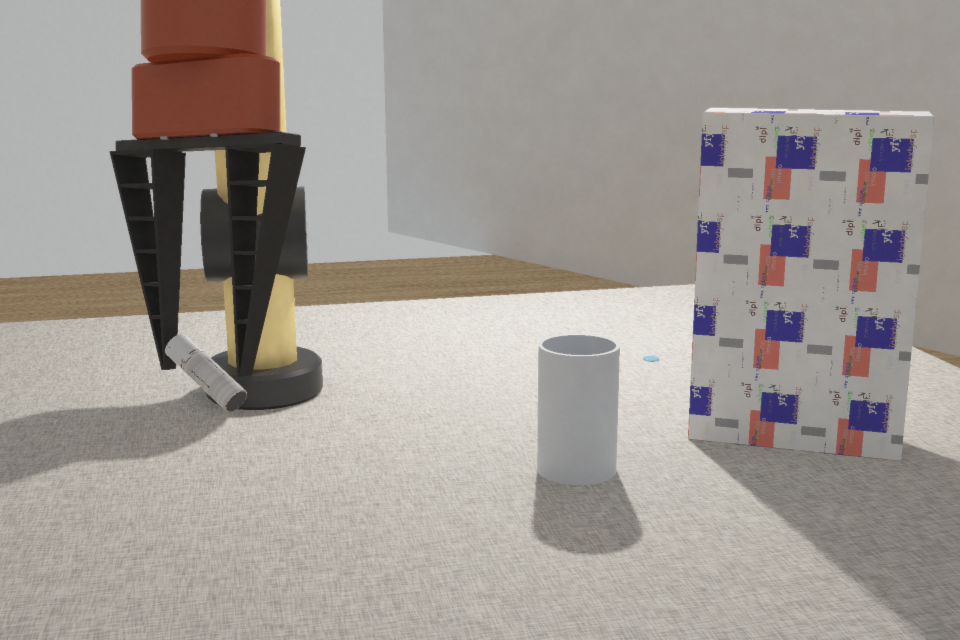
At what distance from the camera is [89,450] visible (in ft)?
3.28

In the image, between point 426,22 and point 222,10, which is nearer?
point 222,10

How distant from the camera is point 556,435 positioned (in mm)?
915

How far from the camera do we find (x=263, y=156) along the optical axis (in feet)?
3.47

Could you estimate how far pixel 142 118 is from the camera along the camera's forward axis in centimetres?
57.9

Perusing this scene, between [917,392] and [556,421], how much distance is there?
0.45 m

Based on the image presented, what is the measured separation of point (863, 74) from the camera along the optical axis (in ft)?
13.07

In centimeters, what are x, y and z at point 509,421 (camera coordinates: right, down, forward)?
(2.8, 9.6, 106.8)

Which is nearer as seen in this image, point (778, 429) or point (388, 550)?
point (388, 550)

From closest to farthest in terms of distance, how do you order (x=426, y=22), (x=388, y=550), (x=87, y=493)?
(x=388, y=550)
(x=87, y=493)
(x=426, y=22)

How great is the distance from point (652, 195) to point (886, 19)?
1.25 meters

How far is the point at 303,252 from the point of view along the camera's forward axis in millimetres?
1083

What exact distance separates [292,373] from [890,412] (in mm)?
555

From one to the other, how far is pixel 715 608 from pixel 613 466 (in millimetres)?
223

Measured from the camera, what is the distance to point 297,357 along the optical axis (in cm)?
115.5

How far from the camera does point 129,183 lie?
601mm

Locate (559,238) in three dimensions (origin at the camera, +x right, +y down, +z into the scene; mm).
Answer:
(373, -383, 5281)
